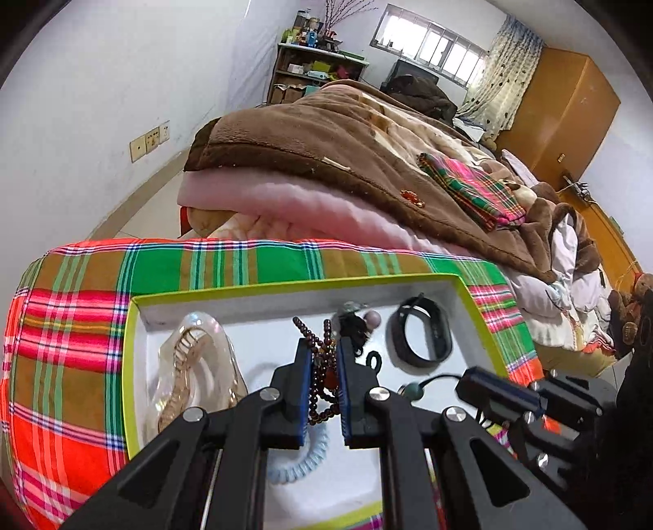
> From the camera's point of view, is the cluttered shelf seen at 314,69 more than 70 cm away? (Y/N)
Y
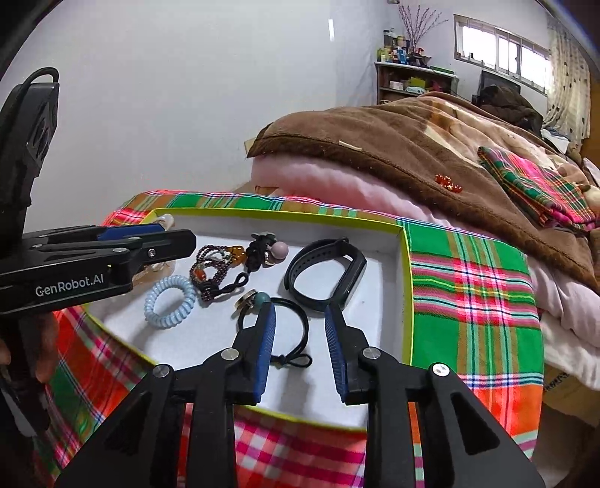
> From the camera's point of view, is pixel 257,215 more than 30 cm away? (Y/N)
N
